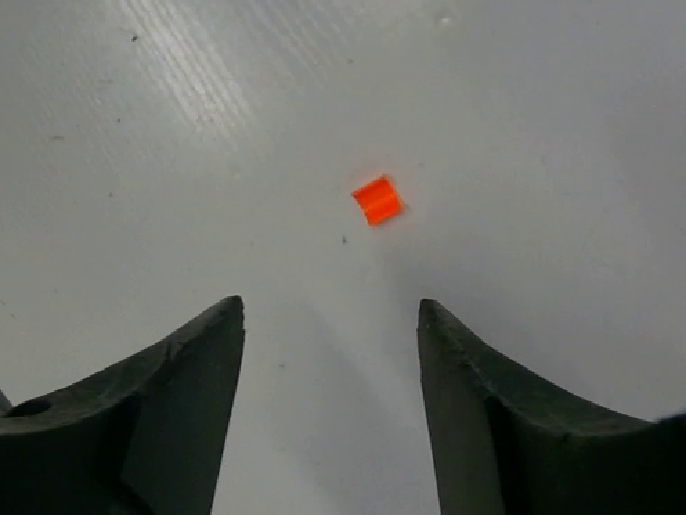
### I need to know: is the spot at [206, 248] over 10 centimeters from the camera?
Yes

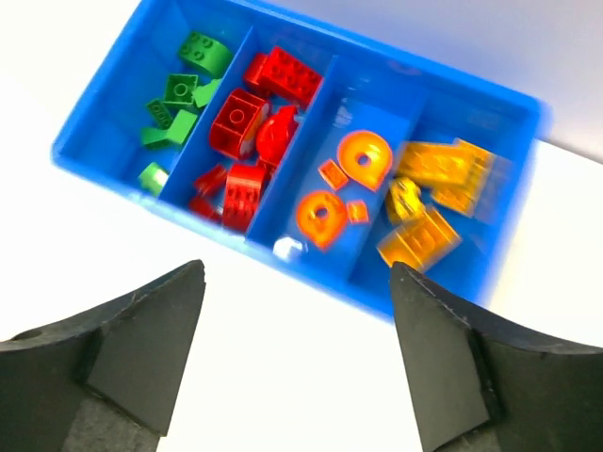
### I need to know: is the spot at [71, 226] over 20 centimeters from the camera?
Yes

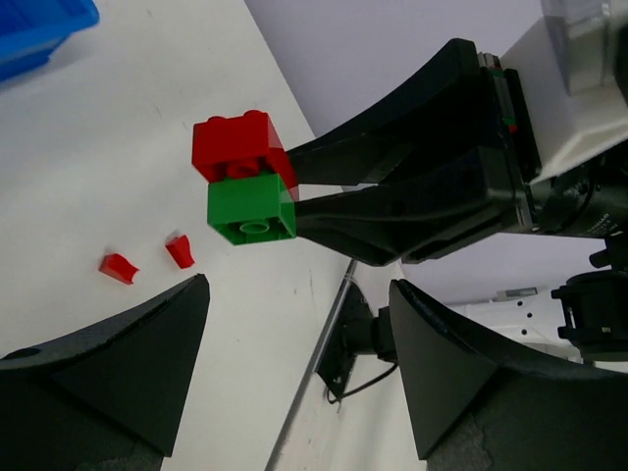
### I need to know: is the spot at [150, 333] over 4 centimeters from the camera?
Yes

